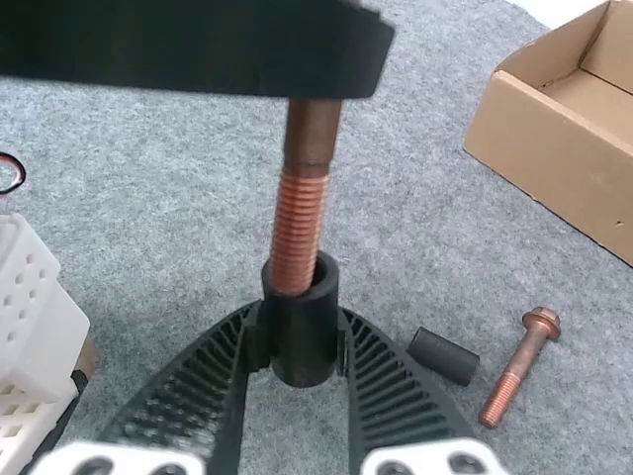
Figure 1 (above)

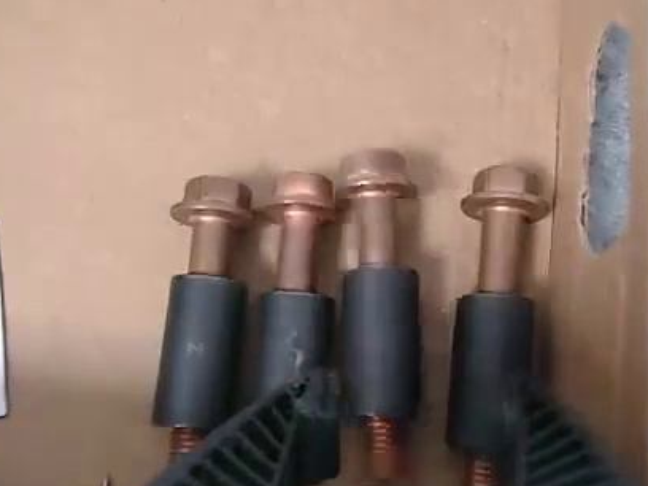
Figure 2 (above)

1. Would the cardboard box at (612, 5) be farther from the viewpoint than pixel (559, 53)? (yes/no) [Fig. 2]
No
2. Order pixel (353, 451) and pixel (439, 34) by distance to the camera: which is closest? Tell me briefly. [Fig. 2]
Should be pixel (353, 451).
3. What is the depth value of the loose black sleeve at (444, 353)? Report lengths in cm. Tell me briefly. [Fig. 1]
It's 22.9 cm away.
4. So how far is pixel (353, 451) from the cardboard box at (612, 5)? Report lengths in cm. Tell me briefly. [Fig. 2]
About 11.3 cm.
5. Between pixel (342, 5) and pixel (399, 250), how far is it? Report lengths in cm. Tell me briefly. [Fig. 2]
It's about 7.4 cm.
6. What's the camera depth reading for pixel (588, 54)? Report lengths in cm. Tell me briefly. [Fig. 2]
The depth is 16.2 cm.
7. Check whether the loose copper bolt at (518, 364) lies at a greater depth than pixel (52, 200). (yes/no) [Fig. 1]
No
